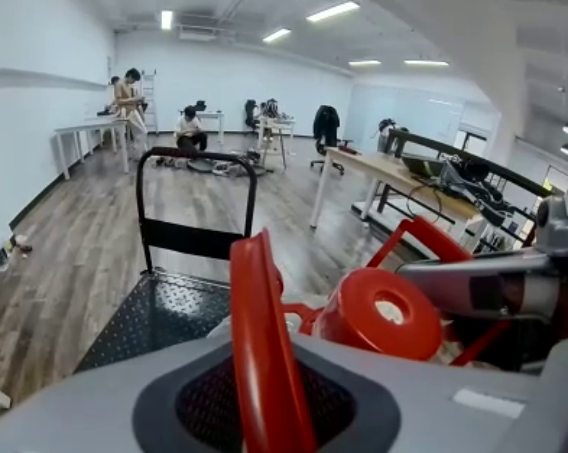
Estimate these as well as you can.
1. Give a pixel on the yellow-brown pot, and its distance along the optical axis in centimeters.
No yellow-brown pot in view.
2. does the camera sit more than 400 centimetres from the point at column 132, row 77
Yes or no?
No.
3. What margin of depth does the point at column 377, row 52 have over the cart at column 168, row 302? A rough figure will do.
About 439 centimetres.
